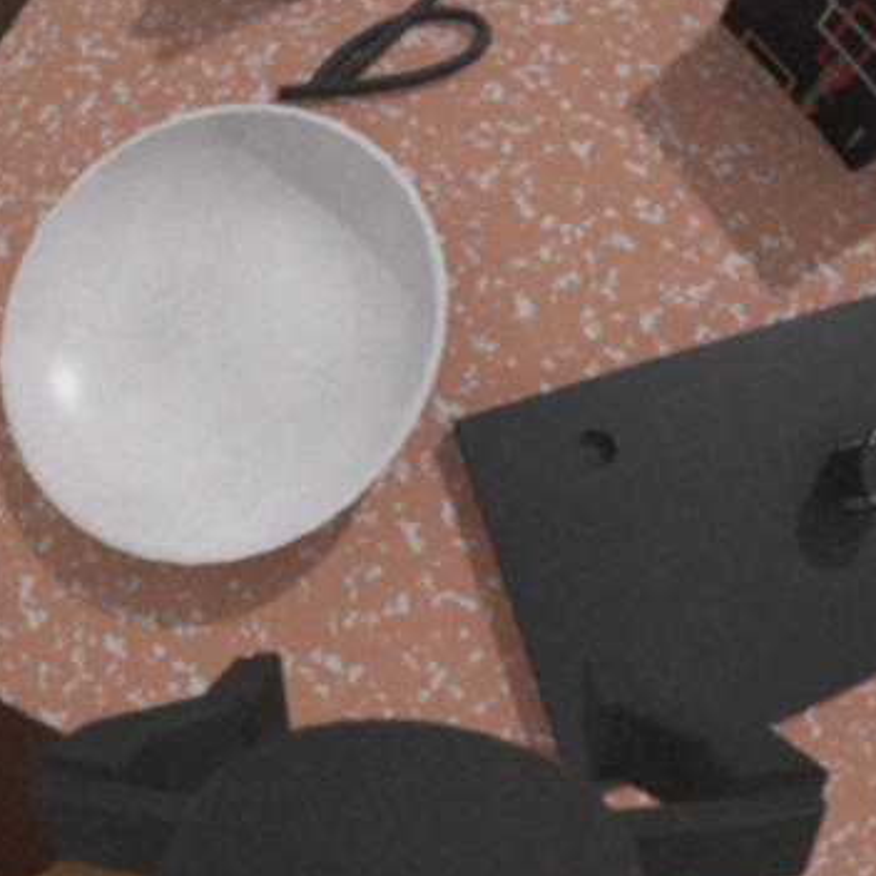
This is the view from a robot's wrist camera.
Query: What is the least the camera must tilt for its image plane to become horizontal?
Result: 8°
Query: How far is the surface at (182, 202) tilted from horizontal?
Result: 30°
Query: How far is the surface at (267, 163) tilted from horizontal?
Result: 39°
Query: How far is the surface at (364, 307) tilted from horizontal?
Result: 26°
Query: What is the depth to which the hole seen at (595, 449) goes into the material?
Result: 0.2 in
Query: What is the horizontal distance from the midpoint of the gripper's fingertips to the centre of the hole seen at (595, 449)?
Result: 3.0 in
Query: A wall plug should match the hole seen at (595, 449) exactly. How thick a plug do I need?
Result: 0.5 in
